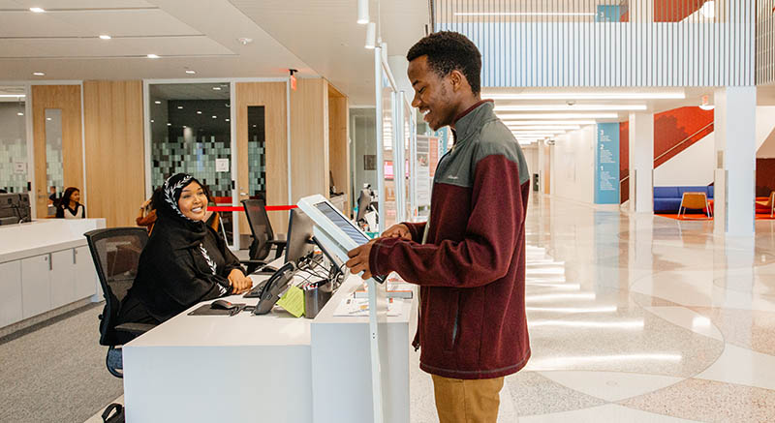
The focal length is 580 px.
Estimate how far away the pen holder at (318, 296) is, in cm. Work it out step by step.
Endpoints: (313, 282), (313, 318)
Physical size: about 16.6 cm
Size in the image = 318 - 282 = 36 px
Depth = focal length * physical size / size in the image = 580 * 16.6 / 36 = 267.4 cm
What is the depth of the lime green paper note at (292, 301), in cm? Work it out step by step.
Endpoints: (294, 285), (294, 317)
Physical size: about 14.6 cm
Size in the image = 317 - 285 = 32 px
Depth = focal length * physical size / size in the image = 580 * 14.6 / 32 = 264.6 cm
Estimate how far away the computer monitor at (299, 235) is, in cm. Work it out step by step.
Endpoints: (300, 209), (294, 262)
Physical size: about 34.7 cm
Size in the image = sqrt((300 - 294)^2 + (262 - 209)^2) = 53 px
Depth = focal length * physical size / size in the image = 580 * 34.7 / 53 = 379.7 cm
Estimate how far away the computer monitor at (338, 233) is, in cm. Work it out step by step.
Endpoints: (297, 202), (347, 260)
Physical size: about 21.0 cm
Size in the image = sqrt((347 - 297)^2 + (260 - 202)^2) = 77 px
Depth = focal length * physical size / size in the image = 580 * 21.0 / 77 = 158.2 cm
